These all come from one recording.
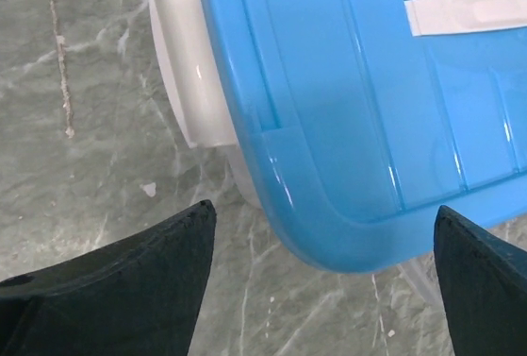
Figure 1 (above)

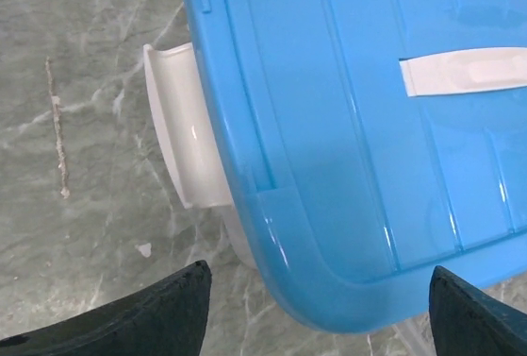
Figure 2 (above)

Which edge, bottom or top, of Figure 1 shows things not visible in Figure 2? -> bottom
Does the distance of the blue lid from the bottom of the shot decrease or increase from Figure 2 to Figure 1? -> increase
